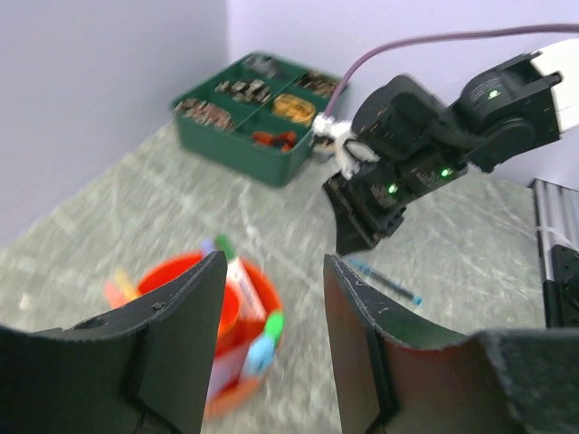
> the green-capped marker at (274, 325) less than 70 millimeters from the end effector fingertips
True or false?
false
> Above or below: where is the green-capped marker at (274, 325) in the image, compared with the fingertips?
below
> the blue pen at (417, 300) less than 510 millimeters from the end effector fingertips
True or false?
true
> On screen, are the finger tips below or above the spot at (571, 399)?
above
